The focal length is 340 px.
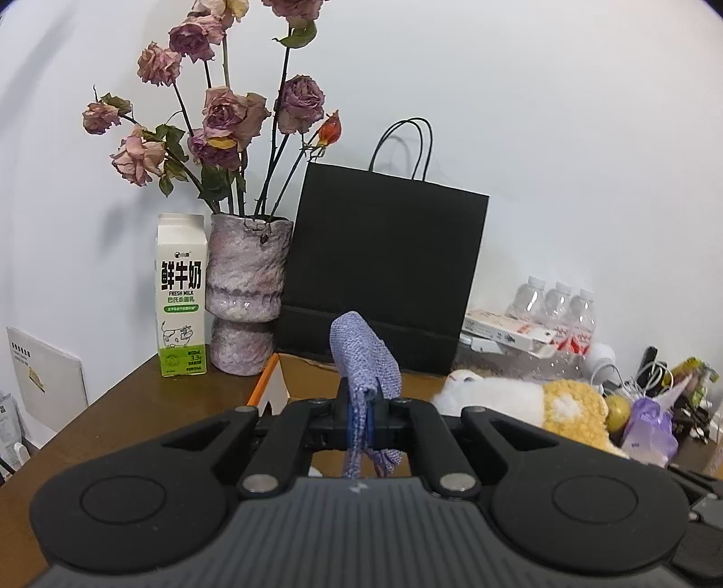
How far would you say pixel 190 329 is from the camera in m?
0.44

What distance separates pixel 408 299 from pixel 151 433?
14.56 inches

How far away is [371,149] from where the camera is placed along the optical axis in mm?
512

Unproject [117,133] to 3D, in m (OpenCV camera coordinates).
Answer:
(-0.502, -0.348, 0.499)

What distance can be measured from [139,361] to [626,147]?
1.14 metres

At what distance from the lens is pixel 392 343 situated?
46.6 cm

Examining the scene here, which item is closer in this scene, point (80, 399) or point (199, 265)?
point (199, 265)

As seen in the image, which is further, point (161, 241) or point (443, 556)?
point (161, 241)

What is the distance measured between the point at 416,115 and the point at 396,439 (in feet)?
1.76

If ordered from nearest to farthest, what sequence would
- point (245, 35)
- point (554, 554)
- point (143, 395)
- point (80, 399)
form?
point (554, 554) < point (143, 395) < point (245, 35) < point (80, 399)

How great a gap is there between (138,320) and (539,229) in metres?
0.80

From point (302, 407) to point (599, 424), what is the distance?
168 millimetres

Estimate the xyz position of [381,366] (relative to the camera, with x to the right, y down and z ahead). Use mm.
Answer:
(9, 27, 140)

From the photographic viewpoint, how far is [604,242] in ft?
1.75

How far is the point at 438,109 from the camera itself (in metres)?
0.49

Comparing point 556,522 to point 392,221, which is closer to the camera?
point 556,522

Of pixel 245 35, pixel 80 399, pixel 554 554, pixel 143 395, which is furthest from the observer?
pixel 80 399

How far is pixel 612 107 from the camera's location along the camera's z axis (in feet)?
1.51

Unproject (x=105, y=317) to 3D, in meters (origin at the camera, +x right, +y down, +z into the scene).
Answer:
(-0.565, 0.036, 0.593)

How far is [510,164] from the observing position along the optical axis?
1.670ft

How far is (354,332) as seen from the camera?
156 mm

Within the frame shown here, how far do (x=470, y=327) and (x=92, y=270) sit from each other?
0.77m

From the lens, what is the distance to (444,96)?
48.4cm
